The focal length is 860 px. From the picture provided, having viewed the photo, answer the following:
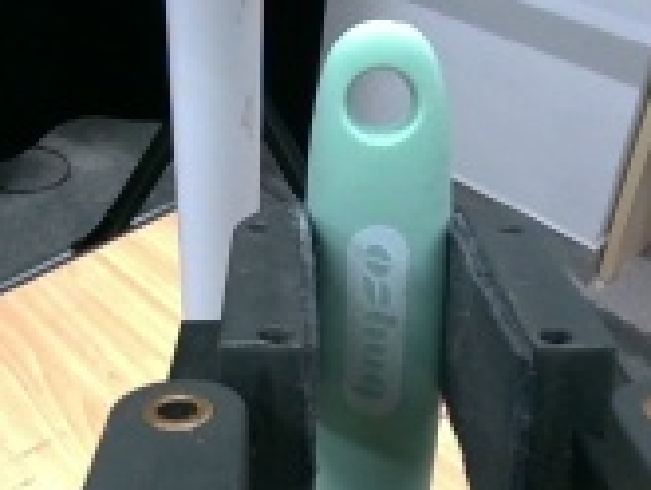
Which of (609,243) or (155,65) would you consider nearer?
(609,243)

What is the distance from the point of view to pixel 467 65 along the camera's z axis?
163.7 centimetres

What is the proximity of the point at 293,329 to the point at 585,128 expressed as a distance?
1.536 meters

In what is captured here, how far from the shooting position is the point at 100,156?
1.939 m

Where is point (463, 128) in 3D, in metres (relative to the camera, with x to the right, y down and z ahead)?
(0.273, -0.233, 1.711)

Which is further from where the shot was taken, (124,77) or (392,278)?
(124,77)

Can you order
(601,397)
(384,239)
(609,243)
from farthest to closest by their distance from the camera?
(609,243) → (384,239) → (601,397)

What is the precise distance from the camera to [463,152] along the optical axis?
1740 mm

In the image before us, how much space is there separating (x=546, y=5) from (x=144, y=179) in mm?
804

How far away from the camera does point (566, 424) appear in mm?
77

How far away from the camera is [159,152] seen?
1.639 m

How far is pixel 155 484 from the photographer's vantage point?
0.061 m

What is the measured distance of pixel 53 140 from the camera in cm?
196.7

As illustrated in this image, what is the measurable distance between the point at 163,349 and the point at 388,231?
54.1cm

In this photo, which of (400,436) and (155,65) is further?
(155,65)

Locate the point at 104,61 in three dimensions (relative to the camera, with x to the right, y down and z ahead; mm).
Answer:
(-462, -383, 1767)

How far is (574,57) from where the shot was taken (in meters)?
1.476

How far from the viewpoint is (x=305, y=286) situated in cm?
8.8

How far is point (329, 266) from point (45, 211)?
5.792 feet

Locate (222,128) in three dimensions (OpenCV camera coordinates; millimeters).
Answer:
(-21, -24, 173)

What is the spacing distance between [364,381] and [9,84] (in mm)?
1646

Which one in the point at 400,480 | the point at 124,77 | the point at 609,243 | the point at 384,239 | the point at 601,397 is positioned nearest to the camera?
the point at 601,397

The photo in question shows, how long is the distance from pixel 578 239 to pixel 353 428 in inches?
63.17
